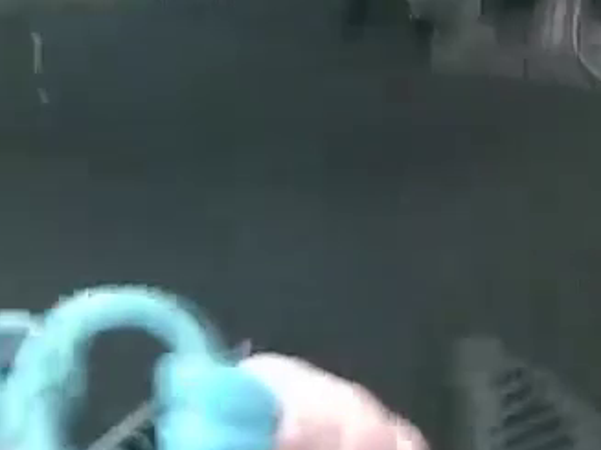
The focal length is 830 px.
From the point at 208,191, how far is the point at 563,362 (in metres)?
0.17

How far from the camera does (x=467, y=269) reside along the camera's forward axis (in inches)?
13.27

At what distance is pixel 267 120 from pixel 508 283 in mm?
152

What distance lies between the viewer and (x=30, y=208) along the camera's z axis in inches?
15.13

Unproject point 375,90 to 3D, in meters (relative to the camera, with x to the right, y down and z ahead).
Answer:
(0.039, -0.069, 0.425)

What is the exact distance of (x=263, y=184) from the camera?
1.257 ft

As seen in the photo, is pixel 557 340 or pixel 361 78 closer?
pixel 557 340

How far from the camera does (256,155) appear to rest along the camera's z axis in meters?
0.40

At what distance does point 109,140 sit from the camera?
0.41 meters

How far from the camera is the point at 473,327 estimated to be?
316 millimetres

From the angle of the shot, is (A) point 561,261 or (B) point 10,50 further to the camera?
(B) point 10,50

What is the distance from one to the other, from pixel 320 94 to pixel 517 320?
6.65 inches

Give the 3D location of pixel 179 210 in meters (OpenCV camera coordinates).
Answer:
(-0.054, -0.006, 0.376)

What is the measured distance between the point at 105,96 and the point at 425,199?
180mm

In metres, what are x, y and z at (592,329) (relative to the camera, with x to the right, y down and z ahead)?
(0.112, 0.040, 0.310)

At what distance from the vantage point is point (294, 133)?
407 millimetres

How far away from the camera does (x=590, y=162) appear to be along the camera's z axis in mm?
375

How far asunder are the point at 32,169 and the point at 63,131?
2.9cm

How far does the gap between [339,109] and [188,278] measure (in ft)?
0.41

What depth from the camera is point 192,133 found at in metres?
0.41
